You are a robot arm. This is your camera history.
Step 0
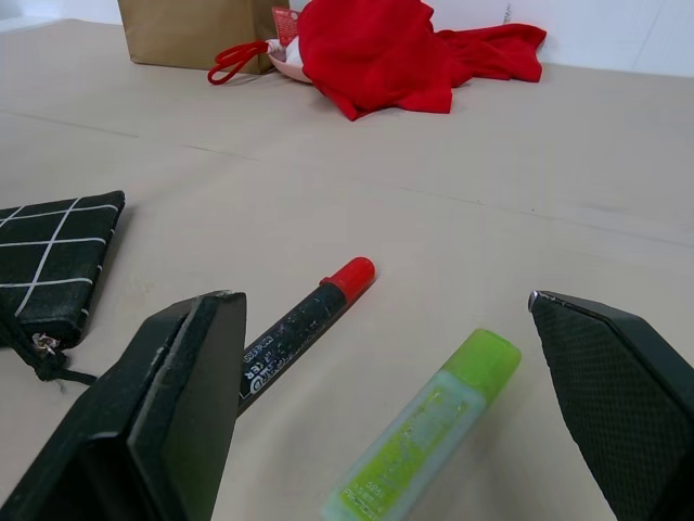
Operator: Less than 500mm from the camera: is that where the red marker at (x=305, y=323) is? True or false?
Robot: True
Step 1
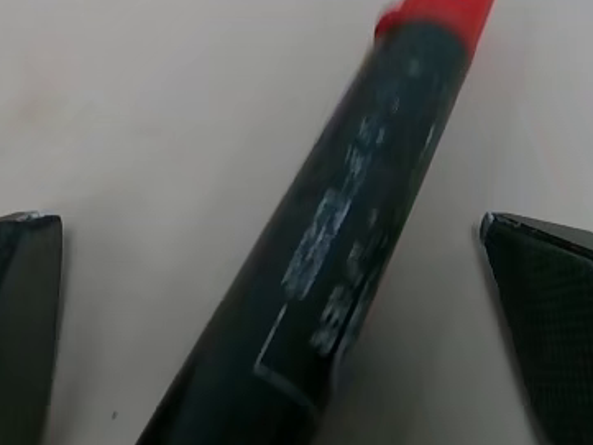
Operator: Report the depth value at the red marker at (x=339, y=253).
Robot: The depth is 83mm.
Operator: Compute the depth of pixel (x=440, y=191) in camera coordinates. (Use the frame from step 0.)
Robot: 330mm, roughly.
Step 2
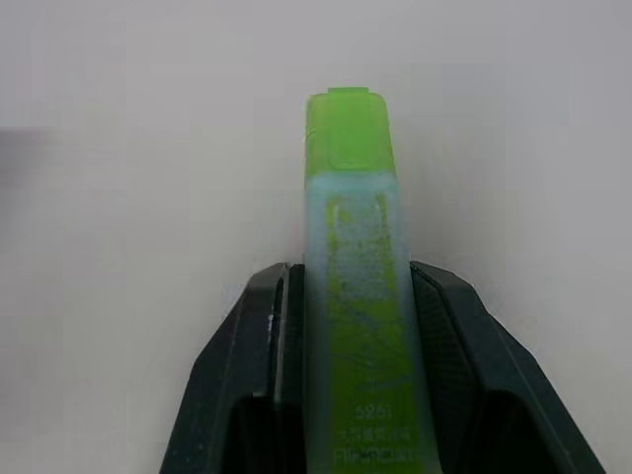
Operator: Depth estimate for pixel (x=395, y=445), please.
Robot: Depth: 67mm.
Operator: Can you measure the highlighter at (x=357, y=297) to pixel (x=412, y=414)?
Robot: My estimate is 23mm.
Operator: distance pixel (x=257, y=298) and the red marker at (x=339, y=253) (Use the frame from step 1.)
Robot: Just about 12mm.
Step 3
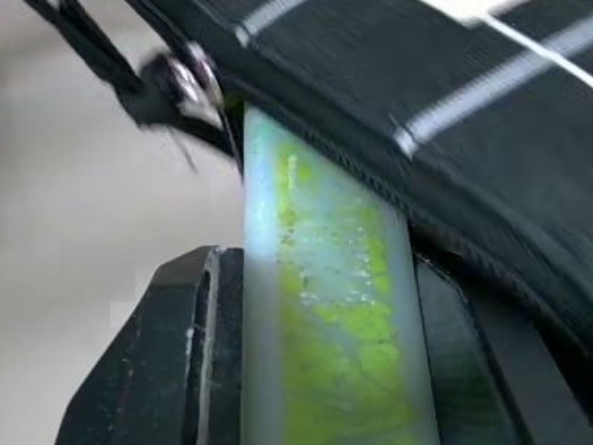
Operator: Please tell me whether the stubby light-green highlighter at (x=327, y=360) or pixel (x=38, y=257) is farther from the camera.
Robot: I think pixel (x=38, y=257).
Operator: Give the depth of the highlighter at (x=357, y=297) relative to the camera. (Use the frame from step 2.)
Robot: That's 78mm.
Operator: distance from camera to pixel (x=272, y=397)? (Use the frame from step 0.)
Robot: Around 190mm.
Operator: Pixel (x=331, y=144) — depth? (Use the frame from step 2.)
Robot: 98mm or so.
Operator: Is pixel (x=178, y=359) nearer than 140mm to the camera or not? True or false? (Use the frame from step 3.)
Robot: True
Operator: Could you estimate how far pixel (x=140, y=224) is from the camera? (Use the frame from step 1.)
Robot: Pixel (x=140, y=224) sits about 108mm away.
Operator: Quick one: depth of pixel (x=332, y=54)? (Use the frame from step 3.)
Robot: The depth is 90mm.
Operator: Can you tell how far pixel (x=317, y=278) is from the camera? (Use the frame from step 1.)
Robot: Looks like 80mm.
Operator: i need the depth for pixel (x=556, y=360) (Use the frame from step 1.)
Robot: Depth: 85mm.
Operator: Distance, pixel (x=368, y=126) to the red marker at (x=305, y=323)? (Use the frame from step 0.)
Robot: Just about 289mm.
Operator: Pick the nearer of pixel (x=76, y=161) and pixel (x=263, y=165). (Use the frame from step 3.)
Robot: I'd say pixel (x=263, y=165).
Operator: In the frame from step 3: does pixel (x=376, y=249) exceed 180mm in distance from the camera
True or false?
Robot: False
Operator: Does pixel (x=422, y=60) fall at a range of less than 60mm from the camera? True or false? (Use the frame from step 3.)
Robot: False
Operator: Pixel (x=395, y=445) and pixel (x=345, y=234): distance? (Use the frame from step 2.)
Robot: Around 42mm, point to point.
